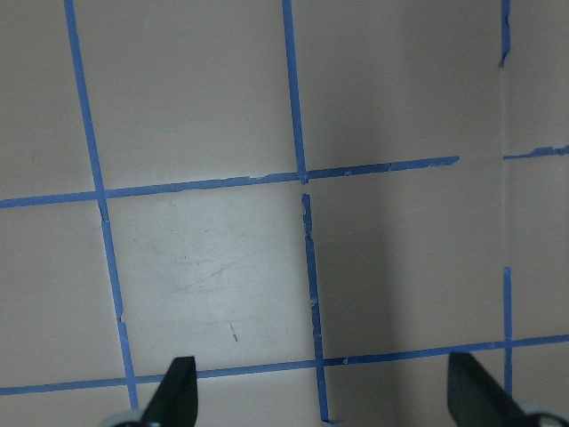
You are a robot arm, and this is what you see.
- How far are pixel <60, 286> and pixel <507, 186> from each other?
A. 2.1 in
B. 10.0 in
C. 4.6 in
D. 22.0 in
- D
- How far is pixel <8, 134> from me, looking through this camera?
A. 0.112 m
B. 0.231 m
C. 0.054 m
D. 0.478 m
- D
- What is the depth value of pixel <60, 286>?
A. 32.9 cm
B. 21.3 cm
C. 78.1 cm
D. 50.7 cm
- D
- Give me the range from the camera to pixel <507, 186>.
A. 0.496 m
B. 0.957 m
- A
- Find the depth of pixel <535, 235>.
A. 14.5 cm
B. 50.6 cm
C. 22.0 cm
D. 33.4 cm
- B
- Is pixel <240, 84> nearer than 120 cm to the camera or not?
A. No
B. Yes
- B
